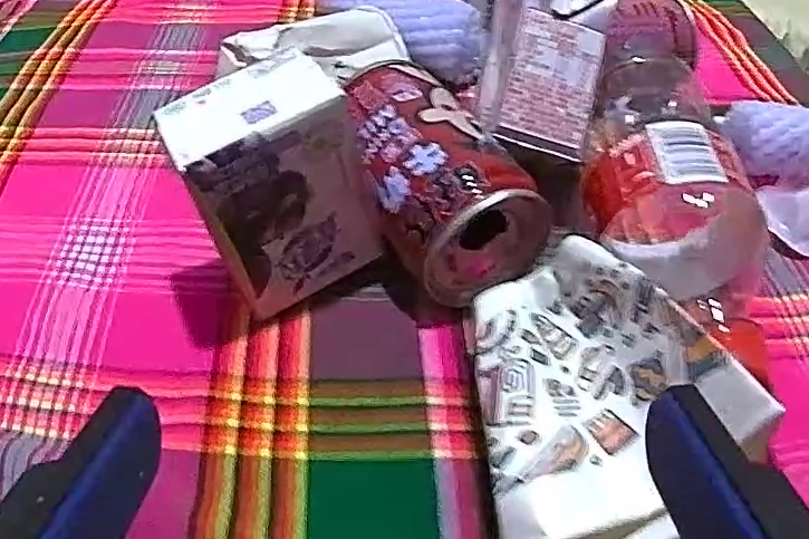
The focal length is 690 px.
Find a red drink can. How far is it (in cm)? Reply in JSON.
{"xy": [463, 214], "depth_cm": 20.0}
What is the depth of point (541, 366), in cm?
18.1
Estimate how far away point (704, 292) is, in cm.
20.4
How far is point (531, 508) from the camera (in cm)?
15.3
